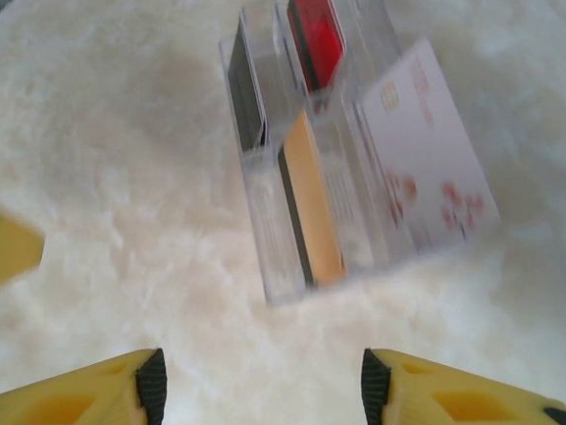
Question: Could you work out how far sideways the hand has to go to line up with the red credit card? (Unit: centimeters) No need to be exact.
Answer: 3 cm right

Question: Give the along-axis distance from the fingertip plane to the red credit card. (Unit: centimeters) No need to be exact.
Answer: 17 cm

